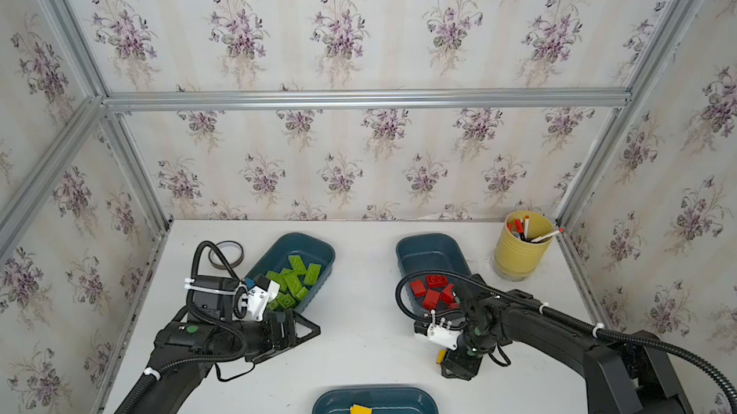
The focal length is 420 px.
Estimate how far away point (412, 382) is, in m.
0.915
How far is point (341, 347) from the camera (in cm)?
98.4
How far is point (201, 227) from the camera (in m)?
1.241
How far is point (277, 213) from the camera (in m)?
1.250
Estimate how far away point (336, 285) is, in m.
1.102
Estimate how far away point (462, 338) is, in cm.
81.4
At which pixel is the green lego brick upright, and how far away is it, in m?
(310, 276), 1.095 m
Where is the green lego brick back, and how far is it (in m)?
(296, 261), 1.122 m
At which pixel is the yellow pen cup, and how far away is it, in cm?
(515, 256), 102.5 cm
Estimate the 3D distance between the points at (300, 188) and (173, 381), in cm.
77.5
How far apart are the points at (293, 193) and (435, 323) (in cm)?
58.8
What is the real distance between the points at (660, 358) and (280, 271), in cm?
81.7
